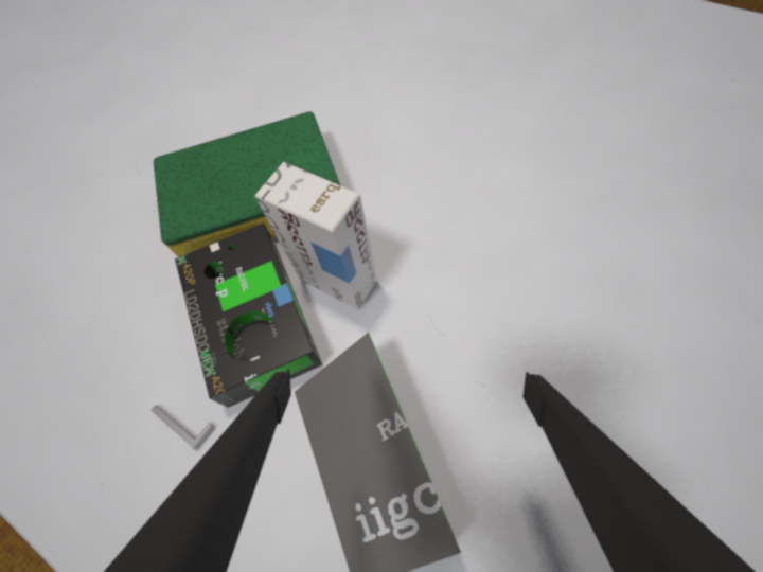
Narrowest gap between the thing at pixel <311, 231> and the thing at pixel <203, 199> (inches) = 0.9
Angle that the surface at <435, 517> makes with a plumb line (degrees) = 50
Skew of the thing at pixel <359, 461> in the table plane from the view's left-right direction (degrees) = 68
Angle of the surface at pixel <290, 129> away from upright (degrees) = 90
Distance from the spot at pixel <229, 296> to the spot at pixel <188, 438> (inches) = 3.1
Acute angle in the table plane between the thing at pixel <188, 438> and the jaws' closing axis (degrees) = 34
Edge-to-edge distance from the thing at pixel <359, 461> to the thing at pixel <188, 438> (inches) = 1.8
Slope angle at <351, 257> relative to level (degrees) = 90
